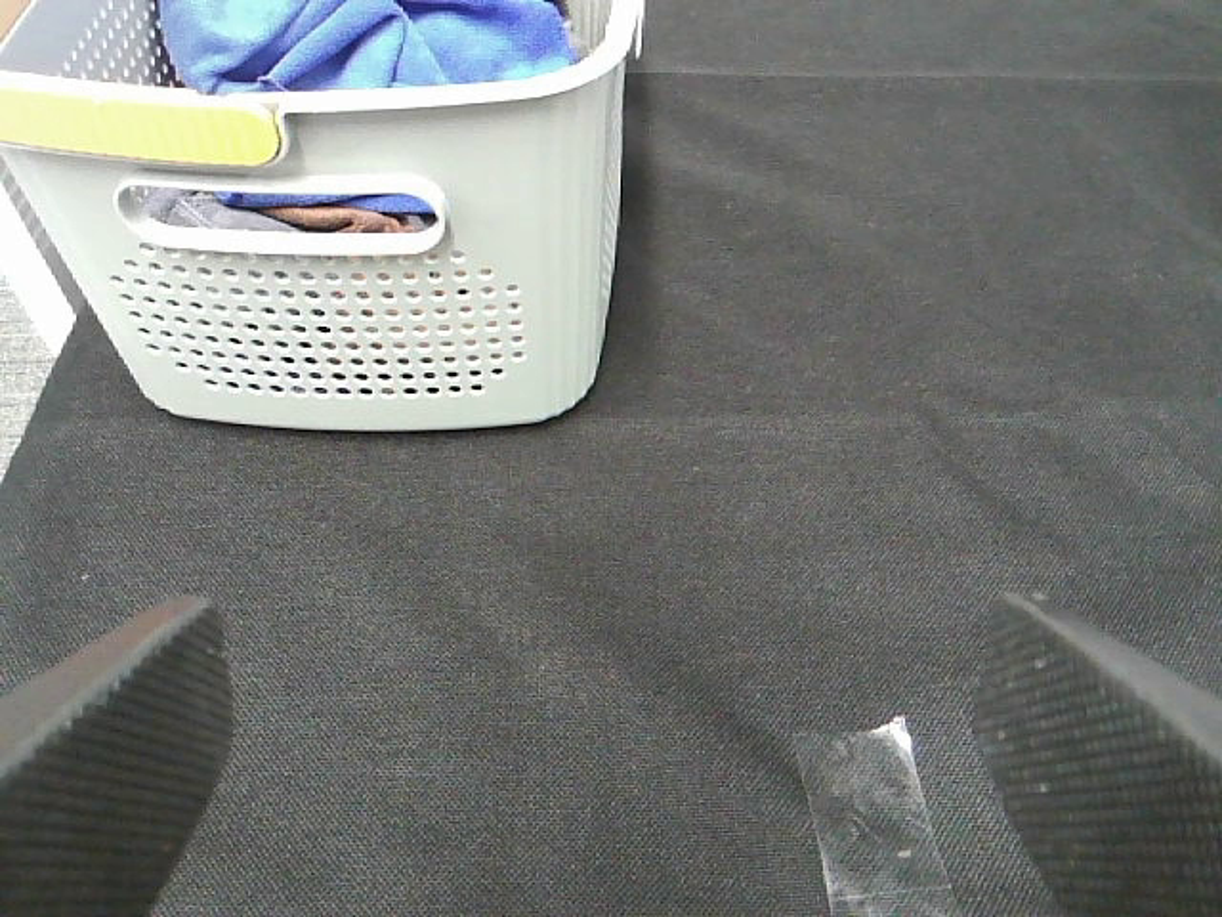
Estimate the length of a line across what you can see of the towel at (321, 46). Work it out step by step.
True size ≈ 22.9 cm
Opposite edges: (167, 46), (569, 46)
Apparent size = 569 - 167 = 402 px
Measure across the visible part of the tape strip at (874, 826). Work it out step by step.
True size ≈ 4.3 cm
Opposite edges: (817, 839), (927, 816)
Apparent size = √((927 - 817)² + (839 - 816)²) = 112 px
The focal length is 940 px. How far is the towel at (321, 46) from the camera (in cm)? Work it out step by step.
Depth = focal length × true size / apparent size = 940 × 22.9 / 402 = 53.5 cm
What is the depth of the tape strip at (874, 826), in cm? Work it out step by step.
Depth = focal length × true size / apparent size = 940 × 4.3 / 112 = 36.1 cm
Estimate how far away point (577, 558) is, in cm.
42.3
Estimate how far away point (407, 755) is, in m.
0.364
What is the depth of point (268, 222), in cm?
39.0
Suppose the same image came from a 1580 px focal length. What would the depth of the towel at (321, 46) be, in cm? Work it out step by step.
Depth = focal length × true size / apparent size = 1580 × 22.9 / 402 = 90.0 cm
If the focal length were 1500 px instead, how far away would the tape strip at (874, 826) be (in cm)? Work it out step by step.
Depth = focal length × true size / apparent size = 1500 × 4.3 / 112 = 57.6 cm
